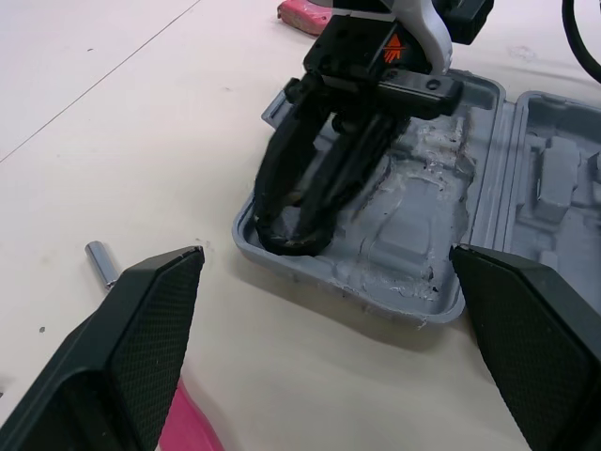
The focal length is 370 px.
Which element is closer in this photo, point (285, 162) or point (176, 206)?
point (285, 162)

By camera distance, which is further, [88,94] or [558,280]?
[88,94]

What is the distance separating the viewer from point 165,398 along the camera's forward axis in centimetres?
7.6

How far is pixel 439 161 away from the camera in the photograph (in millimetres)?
239

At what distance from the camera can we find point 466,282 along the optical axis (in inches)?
3.77

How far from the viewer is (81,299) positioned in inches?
7.92

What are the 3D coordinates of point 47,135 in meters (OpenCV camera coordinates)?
(-0.196, -0.070, 0.289)

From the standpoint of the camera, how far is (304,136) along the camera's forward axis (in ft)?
0.595

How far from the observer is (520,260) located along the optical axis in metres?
0.080

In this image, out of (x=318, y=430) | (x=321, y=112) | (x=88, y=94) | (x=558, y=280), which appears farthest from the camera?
(x=88, y=94)

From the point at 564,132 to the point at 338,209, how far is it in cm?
18.7

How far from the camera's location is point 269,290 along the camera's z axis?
19.7 centimetres

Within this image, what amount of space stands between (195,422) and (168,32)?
0.366 meters

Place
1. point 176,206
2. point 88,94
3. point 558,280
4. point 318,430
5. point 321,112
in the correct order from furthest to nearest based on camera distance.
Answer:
point 88,94 → point 176,206 → point 321,112 → point 318,430 → point 558,280

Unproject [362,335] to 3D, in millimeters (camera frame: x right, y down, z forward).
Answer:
(31, 54, 181)

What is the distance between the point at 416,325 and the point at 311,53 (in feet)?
0.436

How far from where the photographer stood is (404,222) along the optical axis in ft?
0.691

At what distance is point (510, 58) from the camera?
1.058 ft

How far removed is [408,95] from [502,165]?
109mm

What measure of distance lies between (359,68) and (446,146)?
11.7 centimetres

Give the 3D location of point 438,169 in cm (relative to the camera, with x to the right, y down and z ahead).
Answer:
(8.8, -3.5, 23.5)

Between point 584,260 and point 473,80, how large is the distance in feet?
0.482
